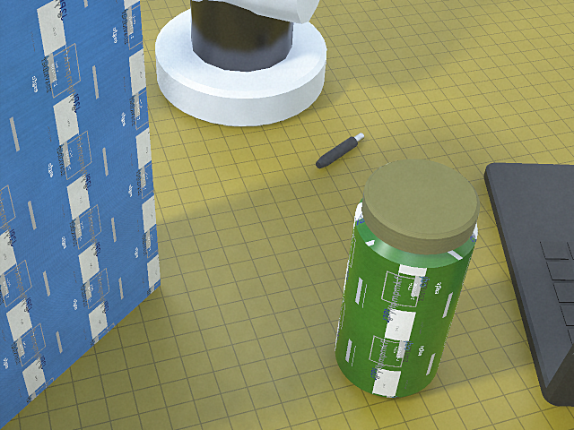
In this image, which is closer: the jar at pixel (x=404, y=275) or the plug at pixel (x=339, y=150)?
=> the jar
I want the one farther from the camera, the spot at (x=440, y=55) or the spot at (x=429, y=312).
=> the spot at (x=440, y=55)
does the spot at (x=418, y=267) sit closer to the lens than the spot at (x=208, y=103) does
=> yes
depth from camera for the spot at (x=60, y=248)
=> 45.7 cm
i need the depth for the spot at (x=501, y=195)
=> 63.0 cm
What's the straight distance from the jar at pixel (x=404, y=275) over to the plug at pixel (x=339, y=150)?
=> 24.2 cm
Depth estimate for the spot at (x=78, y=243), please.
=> 46.8 cm
